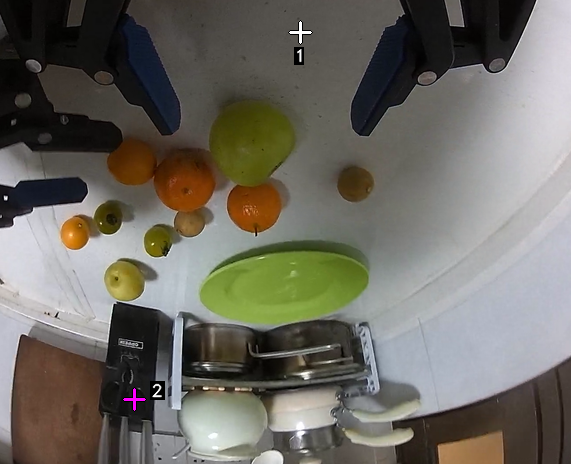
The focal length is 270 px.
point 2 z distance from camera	0.304m
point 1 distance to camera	0.120m
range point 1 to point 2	0.474m
